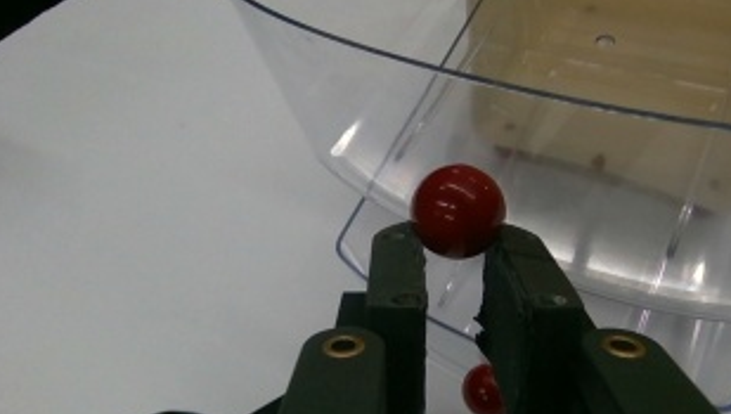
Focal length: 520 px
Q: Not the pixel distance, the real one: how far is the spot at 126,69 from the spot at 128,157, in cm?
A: It comes to 10.5 centimeters.
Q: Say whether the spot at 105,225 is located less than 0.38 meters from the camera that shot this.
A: Yes
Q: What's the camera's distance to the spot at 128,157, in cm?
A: It's 32.4 centimeters away.
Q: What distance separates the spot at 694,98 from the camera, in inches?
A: About 10.1 inches.
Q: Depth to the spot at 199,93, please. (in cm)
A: Its depth is about 35.6 centimeters.
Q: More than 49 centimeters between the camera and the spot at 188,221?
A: No
